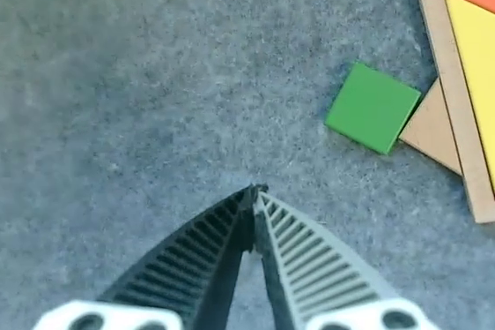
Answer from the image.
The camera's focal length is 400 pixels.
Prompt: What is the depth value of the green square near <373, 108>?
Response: 19.5 centimetres

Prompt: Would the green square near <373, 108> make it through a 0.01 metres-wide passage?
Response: no

